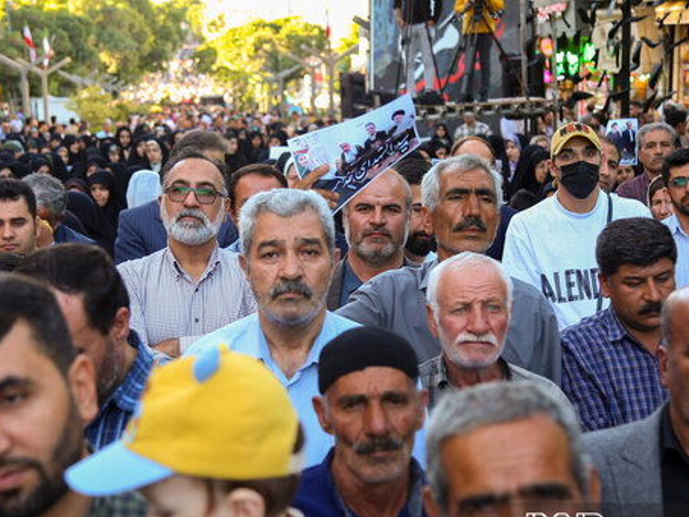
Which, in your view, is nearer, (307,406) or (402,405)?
(402,405)

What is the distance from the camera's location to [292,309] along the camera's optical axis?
13.6ft

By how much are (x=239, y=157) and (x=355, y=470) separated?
19973 mm

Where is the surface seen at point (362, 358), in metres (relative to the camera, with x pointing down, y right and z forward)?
(0.27, 0.05, 3.22)

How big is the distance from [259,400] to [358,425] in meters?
0.92

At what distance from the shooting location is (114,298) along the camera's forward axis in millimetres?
3520

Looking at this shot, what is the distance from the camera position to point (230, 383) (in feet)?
7.39

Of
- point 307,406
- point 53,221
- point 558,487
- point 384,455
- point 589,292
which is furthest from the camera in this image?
point 53,221

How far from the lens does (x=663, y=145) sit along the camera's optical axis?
33.3ft

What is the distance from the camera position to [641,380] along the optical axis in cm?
447

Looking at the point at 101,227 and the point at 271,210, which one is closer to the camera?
the point at 271,210

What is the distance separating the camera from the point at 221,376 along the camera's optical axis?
2259 mm

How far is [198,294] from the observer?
5.69 metres

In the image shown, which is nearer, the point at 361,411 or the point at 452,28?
the point at 361,411

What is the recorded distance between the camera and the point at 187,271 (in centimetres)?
579

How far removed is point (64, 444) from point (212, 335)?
1.98 m

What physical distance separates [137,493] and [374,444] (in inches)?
30.8

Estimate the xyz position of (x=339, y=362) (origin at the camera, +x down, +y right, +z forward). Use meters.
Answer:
(0.29, -0.01, 3.24)

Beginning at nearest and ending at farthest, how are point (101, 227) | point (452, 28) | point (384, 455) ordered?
point (384, 455), point (101, 227), point (452, 28)

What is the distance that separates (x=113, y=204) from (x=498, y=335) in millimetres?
9515

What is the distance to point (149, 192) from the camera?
1034 cm

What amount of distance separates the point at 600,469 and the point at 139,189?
7755mm

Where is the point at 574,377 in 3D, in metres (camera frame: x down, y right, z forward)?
(0.46, 0.88, 4.58)
